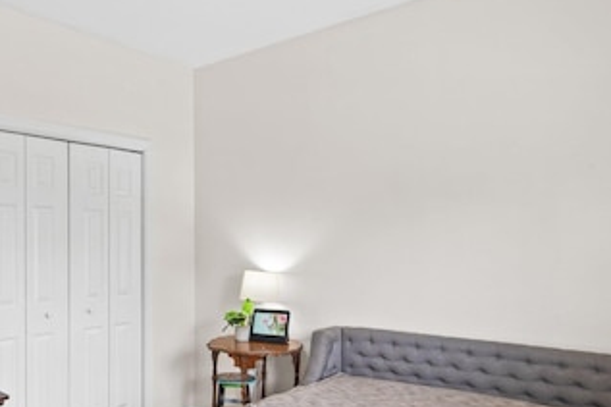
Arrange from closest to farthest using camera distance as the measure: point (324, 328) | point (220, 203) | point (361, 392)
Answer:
point (361, 392)
point (324, 328)
point (220, 203)

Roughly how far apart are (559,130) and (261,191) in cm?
183

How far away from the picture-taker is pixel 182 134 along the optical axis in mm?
4230

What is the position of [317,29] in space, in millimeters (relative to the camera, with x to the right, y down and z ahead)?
(46, -1112, 3747)

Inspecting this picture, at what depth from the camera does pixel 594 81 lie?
293 centimetres

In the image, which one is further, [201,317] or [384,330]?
[201,317]

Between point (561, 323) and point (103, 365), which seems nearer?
point (561, 323)

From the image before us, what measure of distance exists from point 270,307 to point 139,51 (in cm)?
204

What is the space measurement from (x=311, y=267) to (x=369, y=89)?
45.9 inches

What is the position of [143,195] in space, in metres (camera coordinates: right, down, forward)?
(-1.18, -0.05, 3.88)

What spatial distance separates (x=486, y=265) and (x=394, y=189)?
67cm

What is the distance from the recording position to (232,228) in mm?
4067

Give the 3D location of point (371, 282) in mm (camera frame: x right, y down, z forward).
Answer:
(376, 489, 3463)

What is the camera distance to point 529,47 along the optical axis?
310 cm

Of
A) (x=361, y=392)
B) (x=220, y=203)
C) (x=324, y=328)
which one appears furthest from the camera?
(x=220, y=203)

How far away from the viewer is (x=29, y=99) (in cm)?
316

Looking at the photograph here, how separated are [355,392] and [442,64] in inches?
73.2

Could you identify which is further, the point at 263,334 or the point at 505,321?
the point at 263,334

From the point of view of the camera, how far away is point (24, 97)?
312 centimetres

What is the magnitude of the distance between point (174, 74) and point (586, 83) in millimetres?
2665

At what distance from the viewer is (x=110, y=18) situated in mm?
3333

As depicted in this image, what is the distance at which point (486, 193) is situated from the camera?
316cm

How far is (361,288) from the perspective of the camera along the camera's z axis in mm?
3494
